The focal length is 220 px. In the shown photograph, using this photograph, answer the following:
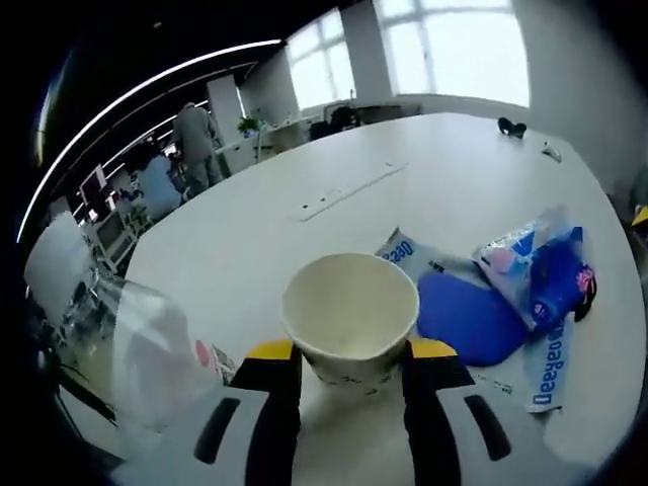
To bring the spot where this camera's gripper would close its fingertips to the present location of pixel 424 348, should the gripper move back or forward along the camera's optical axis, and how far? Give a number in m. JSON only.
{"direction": "back", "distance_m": 0.037}

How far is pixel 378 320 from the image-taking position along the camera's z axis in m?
0.12

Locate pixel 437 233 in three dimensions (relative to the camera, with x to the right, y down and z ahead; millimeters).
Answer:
(117, -21, 251)

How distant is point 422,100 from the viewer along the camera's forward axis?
6.442 feet

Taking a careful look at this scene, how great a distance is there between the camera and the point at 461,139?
0.62 meters

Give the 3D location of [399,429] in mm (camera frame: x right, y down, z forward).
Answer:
(37, 122, 104)

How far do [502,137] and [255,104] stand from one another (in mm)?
6080

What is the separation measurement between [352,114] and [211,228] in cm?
244.2

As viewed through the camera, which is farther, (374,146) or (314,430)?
(374,146)

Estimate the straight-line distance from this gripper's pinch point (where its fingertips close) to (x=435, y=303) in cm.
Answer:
8.9

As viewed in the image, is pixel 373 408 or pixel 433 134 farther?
pixel 433 134

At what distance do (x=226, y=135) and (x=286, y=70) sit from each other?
2.11 metres

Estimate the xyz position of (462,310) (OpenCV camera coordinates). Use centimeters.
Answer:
(9.7, 5.0, 15.3)

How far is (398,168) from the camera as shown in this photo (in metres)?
0.44

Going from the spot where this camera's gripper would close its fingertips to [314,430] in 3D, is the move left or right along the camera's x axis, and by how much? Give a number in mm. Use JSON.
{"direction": "left", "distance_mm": 19}

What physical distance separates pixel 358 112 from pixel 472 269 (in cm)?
286.7

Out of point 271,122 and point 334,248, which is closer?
point 334,248

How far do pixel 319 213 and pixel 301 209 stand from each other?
4.4 centimetres

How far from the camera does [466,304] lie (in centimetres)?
15.6

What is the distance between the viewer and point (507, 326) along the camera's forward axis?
12.7 centimetres

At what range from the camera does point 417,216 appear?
287mm

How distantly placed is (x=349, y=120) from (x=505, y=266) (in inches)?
101.19

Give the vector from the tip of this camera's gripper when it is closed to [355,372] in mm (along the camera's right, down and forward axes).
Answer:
(7, 2, -43)

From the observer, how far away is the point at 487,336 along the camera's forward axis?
0.13m

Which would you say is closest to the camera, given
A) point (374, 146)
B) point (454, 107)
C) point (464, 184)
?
point (464, 184)

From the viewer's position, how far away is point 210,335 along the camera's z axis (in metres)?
0.19

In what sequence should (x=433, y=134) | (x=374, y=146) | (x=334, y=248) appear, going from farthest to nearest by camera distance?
(x=433, y=134)
(x=374, y=146)
(x=334, y=248)
